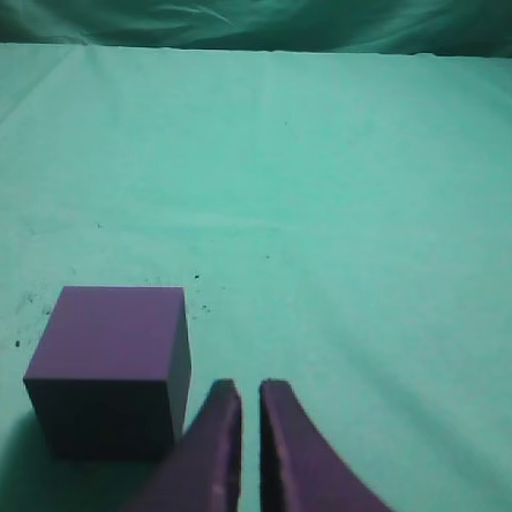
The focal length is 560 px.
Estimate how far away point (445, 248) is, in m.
0.364
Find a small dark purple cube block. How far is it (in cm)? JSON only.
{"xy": [112, 364], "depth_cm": 21.9}
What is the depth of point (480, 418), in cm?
26.3
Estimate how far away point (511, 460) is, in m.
0.246
